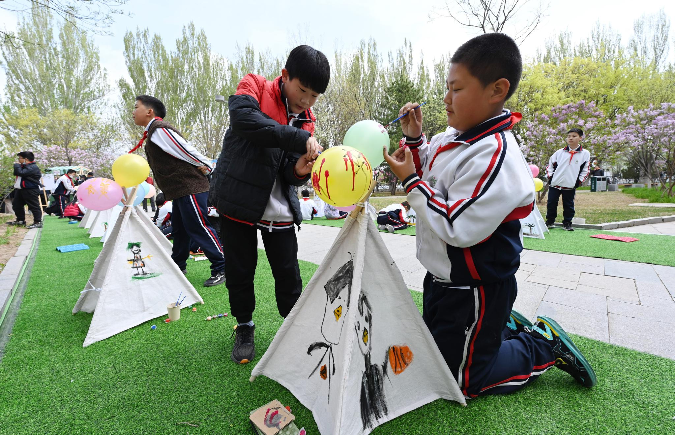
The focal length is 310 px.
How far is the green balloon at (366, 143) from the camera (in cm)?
169.7
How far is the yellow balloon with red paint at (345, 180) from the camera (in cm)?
128.3
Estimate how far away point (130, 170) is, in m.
2.750
